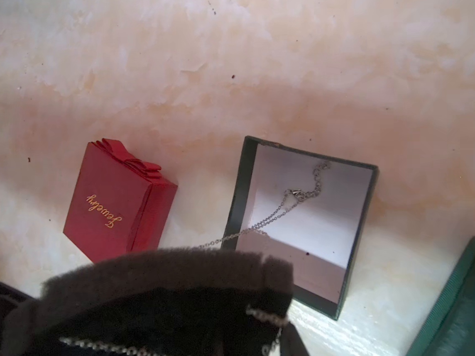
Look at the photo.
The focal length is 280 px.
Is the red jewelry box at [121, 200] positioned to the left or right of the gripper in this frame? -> left
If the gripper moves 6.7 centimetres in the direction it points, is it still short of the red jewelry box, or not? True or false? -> true
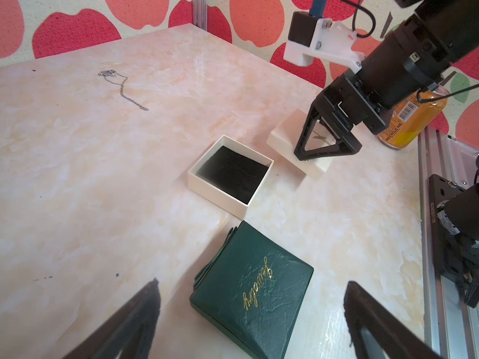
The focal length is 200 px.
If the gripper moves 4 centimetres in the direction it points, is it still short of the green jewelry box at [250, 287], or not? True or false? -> true
